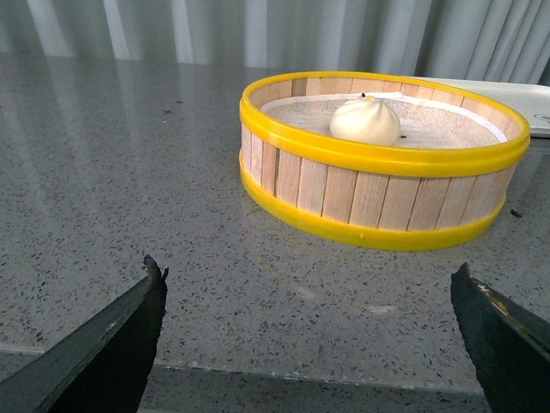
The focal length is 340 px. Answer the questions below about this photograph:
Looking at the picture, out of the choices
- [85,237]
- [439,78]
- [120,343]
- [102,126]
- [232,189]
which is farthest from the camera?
[439,78]

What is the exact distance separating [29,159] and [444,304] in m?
0.35

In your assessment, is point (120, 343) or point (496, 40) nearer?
point (120, 343)

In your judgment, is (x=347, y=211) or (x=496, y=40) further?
(x=496, y=40)

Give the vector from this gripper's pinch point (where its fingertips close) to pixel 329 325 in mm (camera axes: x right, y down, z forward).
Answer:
(18, 34, 66)

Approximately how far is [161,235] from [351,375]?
142mm

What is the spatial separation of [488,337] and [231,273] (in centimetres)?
13.6

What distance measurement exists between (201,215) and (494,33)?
0.72 metres

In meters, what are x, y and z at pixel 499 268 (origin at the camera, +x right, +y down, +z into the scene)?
(0.138, 0.035, 0.208)

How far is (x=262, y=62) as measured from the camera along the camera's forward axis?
2.397 feet

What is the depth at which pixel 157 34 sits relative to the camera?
723mm

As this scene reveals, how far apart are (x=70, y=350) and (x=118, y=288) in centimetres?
12.3

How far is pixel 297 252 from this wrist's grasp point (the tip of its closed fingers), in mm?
112

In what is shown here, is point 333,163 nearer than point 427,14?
Yes

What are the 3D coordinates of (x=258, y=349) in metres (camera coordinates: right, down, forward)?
(-0.007, 0.062, 0.155)

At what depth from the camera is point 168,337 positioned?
0.16 metres

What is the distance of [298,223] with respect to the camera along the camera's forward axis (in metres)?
0.23

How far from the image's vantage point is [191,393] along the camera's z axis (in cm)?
15.3

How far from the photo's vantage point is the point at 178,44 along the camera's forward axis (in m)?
0.71

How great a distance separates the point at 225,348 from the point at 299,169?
0.11m

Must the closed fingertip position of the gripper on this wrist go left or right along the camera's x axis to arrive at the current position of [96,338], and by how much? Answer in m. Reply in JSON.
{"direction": "left", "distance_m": 0.046}

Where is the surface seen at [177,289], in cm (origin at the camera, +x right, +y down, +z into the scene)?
(-5.2, 4.2, 18.3)

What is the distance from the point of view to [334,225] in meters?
0.22

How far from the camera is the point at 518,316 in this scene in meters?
0.08

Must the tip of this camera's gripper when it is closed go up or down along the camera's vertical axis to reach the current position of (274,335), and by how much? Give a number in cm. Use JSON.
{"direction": "down", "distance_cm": 3.7}

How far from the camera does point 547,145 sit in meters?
0.40

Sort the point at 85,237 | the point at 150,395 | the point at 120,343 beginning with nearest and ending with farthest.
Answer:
the point at 120,343 → the point at 150,395 → the point at 85,237
